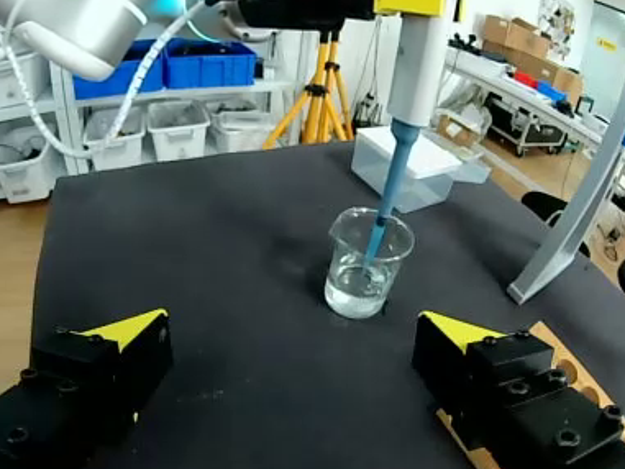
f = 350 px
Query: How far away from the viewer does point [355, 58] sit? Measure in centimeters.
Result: Approx. 227.8 centimeters.
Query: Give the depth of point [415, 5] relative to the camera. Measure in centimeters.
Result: Approx. 15.4 centimeters.
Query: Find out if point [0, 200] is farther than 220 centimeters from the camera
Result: No.
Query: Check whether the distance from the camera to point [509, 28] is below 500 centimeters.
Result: Yes.
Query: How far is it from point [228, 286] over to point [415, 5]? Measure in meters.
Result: Approx. 0.276 meters.
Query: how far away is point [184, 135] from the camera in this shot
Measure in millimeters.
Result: Approx. 1527 millimeters.
